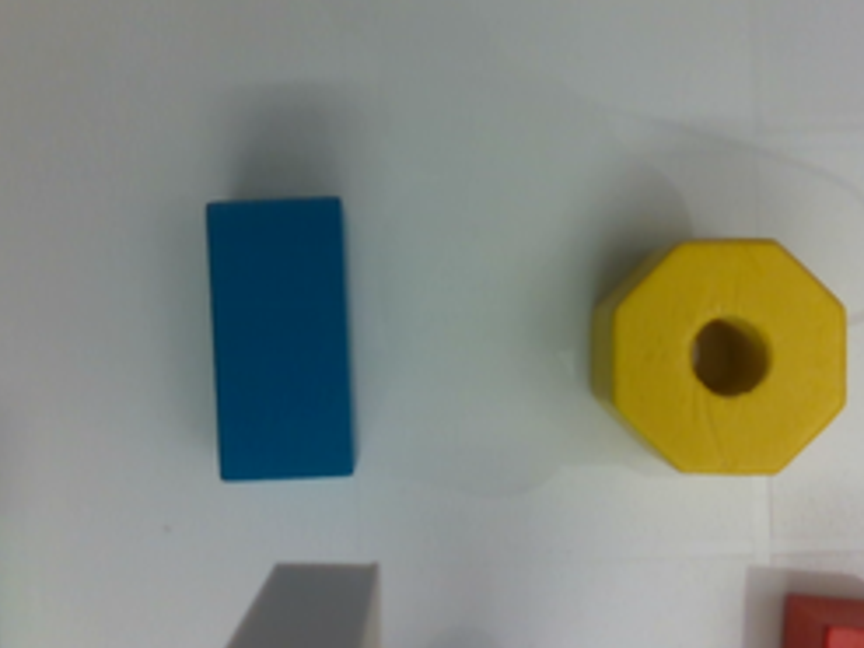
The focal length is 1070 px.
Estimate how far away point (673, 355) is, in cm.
22.5
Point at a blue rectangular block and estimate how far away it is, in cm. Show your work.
Pixel: (278, 253)
Edge pixels: (273, 200), (288, 476)
Span in the image = √((288 - 273)² + (476 - 200)²) = 276 px
True span ≈ 5.9 cm
Distance from the camera = focal length × true span / span in the image = 1070 × 5.9 / 276 = 22.9 cm
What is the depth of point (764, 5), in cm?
25.4
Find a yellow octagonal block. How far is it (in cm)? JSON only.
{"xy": [718, 345], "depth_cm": 24.9}
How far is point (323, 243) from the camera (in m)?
0.228
